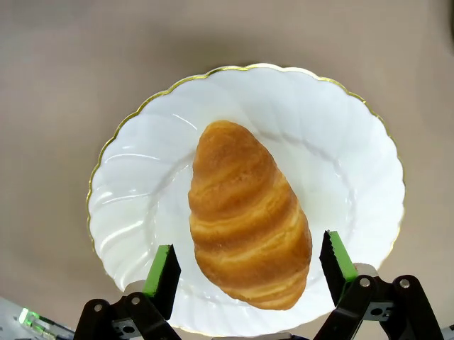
depth at the bread: 12.3 cm.
the bread_width: 6.4 cm.
